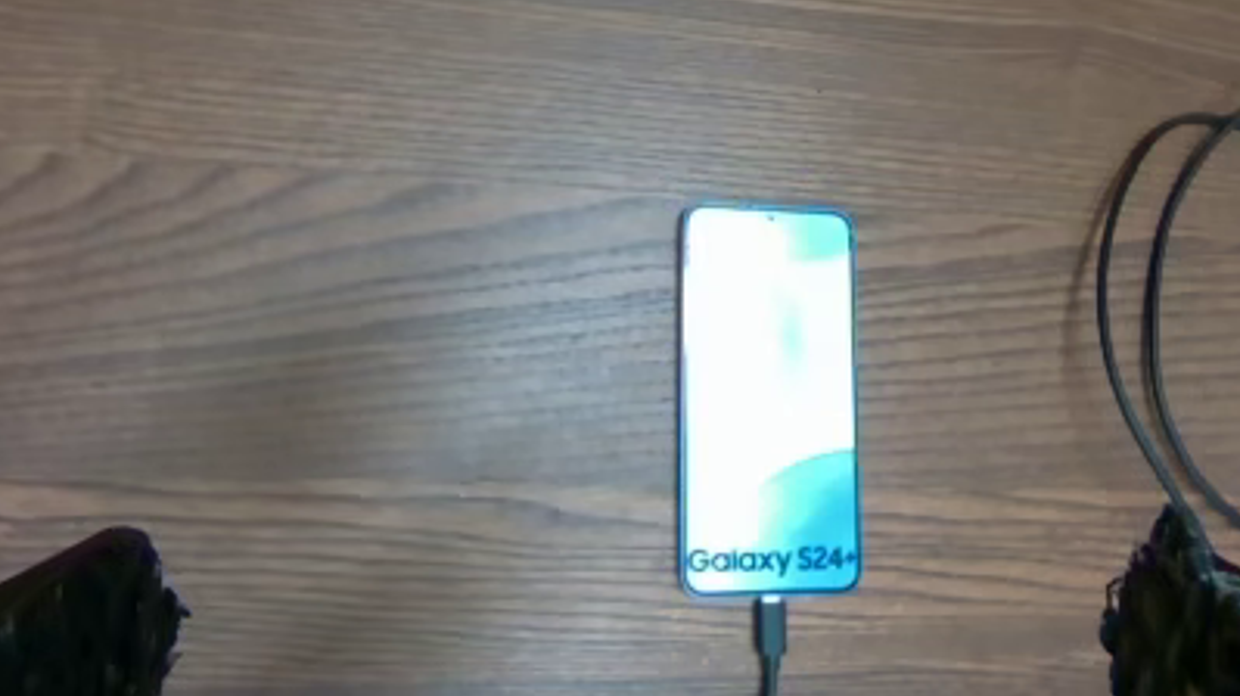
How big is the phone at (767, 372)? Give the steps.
True size ≈ 15.5 cm
Opposite edges: (765, 208), (771, 590)
Apparent size = sqrt((771 - 765)^2 + (590 - 208)^2) = 382 px
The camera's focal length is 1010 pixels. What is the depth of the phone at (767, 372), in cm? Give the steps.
Depth = focal length * true size / apparent size = 1010 * 15.5 / 382 = 41.0 cm
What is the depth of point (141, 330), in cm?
37.4
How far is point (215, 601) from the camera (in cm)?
36.3
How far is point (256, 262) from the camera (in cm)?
38.8
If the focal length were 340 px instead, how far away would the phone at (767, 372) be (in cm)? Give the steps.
Depth = focal length * true size / apparent size = 340 * 15.5 / 382 = 13.8 cm
